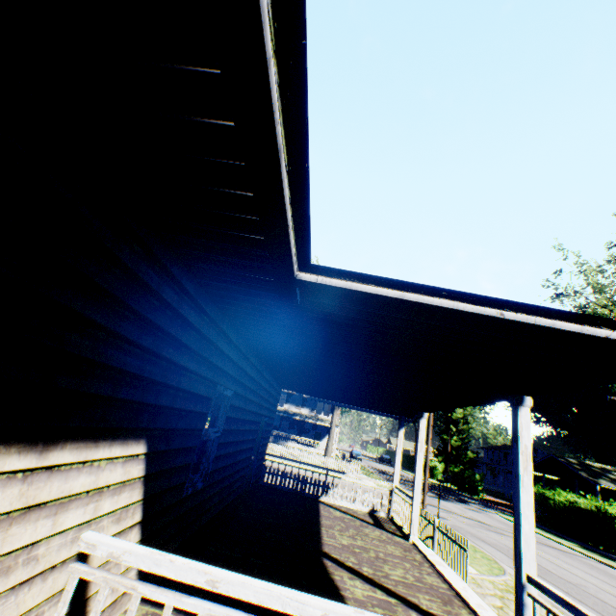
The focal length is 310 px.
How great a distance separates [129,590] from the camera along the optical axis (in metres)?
2.32

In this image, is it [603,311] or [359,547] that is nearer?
[359,547]

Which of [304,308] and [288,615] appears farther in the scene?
[288,615]

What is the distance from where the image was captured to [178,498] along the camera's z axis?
13.9 feet

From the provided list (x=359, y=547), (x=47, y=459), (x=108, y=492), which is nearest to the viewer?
(x=47, y=459)

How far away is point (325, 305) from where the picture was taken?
3375 mm

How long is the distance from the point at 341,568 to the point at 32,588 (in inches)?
210

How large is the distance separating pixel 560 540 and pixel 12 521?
30129mm

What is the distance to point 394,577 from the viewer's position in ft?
19.3

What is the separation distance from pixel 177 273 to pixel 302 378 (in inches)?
247

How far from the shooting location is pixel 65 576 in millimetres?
2357

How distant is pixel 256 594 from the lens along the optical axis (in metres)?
2.29

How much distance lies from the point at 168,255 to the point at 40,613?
9.21 ft

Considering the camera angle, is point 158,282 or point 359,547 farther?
point 359,547

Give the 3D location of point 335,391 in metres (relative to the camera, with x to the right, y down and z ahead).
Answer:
(0.87, 2.63, 9.73)

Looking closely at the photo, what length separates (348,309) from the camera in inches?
131

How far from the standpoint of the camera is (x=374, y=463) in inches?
2323

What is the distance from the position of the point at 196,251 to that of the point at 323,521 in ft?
28.5

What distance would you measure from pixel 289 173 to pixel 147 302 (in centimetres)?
181

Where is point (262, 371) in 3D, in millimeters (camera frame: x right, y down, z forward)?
(-1199, 1653, 8078)

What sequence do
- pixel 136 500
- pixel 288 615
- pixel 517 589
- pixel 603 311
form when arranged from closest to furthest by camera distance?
pixel 136 500 < pixel 288 615 < pixel 517 589 < pixel 603 311

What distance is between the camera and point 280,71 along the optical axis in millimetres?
1171

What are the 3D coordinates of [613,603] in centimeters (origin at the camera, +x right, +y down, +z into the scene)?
(1056, 1022, 1064)
